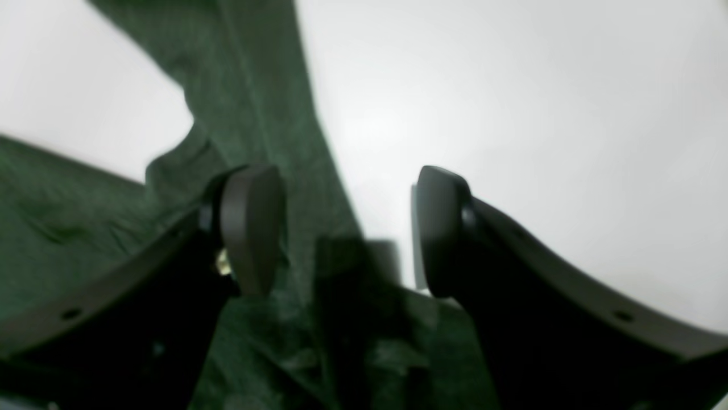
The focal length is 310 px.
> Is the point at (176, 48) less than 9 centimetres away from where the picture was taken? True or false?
false
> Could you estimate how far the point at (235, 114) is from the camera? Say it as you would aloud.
fourteen centimetres
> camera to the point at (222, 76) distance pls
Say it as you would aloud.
fourteen centimetres
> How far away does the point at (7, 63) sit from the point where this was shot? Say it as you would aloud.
sixteen centimetres
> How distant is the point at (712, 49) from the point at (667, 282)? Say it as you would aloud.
twelve centimetres
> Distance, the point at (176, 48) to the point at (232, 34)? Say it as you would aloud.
three centimetres
